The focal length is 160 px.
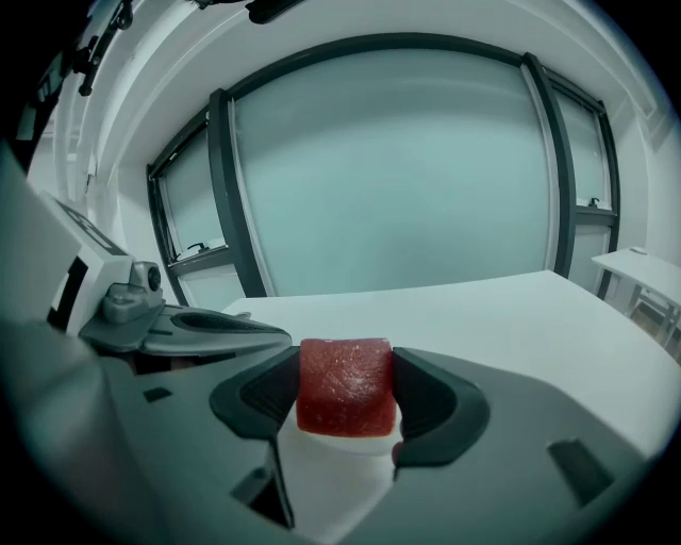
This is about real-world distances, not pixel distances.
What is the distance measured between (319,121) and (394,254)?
0.630 metres

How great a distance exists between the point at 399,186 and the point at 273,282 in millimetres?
731

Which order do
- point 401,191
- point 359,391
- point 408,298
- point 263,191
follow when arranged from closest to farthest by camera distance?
point 359,391, point 408,298, point 401,191, point 263,191

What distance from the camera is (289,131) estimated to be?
0.531 meters

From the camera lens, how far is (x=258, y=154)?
582 millimetres

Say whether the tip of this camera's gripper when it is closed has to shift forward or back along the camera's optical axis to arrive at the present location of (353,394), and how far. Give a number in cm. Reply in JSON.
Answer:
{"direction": "back", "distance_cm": 2.2}

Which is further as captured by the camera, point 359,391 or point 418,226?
point 418,226

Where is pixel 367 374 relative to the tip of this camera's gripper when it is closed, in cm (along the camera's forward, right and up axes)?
(-1.7, 2.2, -1.2)

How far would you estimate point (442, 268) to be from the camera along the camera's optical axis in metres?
0.632

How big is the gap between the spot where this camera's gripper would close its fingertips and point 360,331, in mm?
159

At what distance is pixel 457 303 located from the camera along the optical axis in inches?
10.22

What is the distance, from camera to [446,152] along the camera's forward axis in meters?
0.472

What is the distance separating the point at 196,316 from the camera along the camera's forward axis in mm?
92

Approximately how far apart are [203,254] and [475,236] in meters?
1.365

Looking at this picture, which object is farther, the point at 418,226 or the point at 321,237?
the point at 321,237

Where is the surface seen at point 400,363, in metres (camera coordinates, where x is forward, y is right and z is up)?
(0.083, 0.033, -0.054)

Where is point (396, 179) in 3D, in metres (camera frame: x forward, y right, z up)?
(0.546, 0.198, 0.347)

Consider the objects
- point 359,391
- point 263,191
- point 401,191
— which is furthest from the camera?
point 263,191

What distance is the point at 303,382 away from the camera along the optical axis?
0.088 metres

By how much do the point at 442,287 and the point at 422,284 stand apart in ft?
1.250

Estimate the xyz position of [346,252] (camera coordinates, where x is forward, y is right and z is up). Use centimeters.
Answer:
(67.8, 1.0, 7.7)

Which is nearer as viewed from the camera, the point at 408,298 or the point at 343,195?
the point at 408,298

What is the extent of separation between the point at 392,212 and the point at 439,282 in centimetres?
37.5

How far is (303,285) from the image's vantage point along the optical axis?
77.2 cm

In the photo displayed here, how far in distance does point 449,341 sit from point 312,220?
62.3cm

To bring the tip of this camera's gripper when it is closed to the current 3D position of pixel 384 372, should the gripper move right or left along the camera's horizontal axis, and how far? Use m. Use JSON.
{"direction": "right", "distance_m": 0.033}

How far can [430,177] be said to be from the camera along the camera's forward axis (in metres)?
0.519
